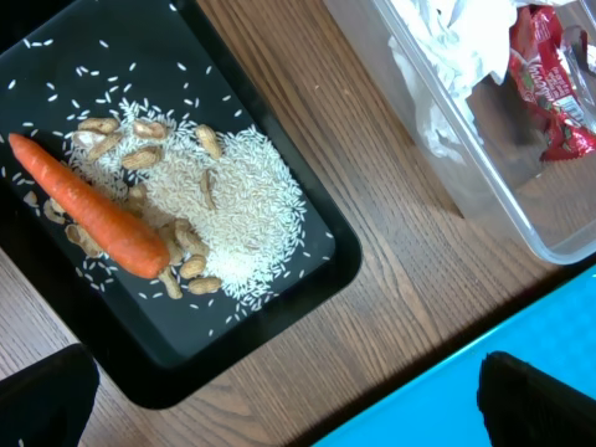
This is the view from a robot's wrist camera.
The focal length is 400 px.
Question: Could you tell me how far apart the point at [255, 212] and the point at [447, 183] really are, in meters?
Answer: 0.146 metres

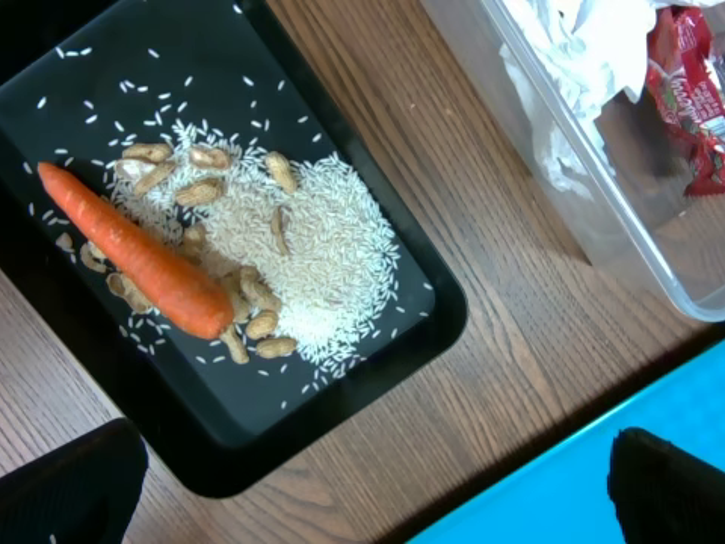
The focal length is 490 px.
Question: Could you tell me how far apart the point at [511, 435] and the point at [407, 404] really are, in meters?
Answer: 0.073 metres

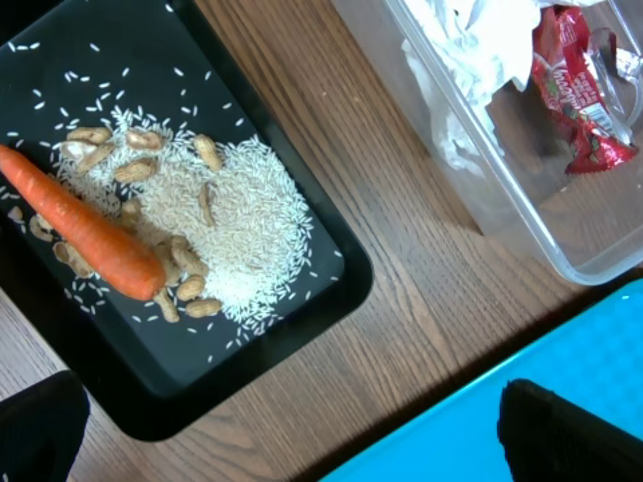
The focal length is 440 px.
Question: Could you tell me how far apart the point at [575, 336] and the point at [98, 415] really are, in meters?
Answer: 0.355 metres

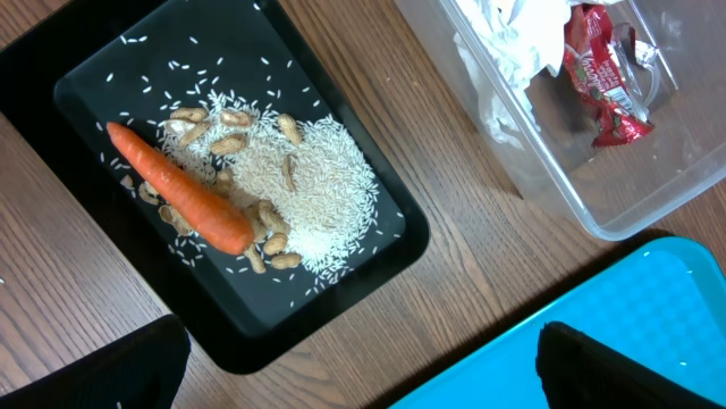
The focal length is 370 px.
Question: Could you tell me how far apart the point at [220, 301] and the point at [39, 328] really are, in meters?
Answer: 0.149 metres

